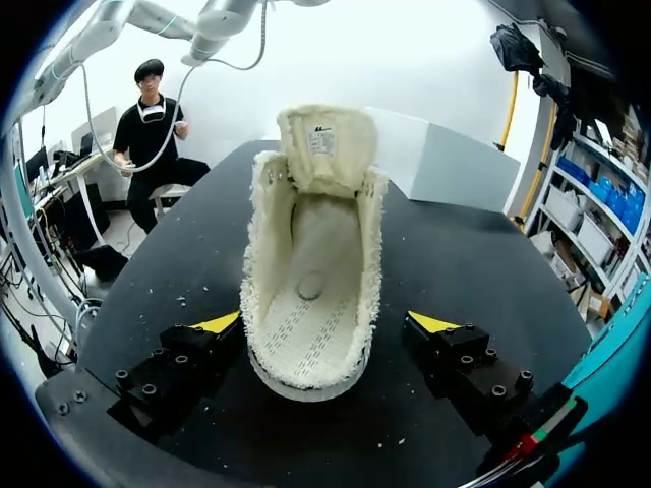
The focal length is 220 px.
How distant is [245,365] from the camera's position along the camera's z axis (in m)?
0.12

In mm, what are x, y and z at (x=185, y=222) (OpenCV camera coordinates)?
(-179, -24, 234)

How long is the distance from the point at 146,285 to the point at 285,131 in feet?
0.61

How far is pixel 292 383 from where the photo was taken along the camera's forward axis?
0.07 meters

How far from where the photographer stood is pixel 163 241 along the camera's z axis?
20.0 cm

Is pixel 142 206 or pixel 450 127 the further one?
pixel 450 127

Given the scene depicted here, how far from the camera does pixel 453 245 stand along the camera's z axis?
25.6cm

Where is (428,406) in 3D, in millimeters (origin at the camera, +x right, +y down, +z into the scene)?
(70, 112, 100)

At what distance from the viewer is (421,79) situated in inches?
45.13

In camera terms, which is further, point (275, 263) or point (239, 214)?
point (239, 214)

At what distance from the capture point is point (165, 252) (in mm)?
186

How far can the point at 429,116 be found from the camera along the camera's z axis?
132.2cm

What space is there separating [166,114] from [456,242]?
1593 mm

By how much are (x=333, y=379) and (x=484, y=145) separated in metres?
0.43

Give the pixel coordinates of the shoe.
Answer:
(309, 233)

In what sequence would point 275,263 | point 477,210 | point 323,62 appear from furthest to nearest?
point 323,62
point 477,210
point 275,263

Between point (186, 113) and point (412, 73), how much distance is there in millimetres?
1778

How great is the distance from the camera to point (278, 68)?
3.691ft
